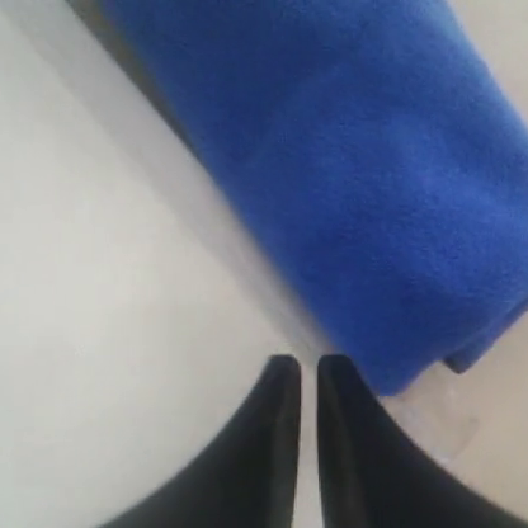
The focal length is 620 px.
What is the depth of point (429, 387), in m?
0.187
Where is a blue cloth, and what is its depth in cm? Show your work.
Position in the image: (353, 127)
Endpoints: (240, 213), (478, 55)
Apparent size = √((478 - 240)² + (213 - 55)²) = 286 px
Real size ≈ 7.8 cm
Depth = focal length × real size / apparent size = 620 × 7.8 / 286 = 16.9 cm
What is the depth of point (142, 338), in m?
0.175
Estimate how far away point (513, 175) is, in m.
0.166
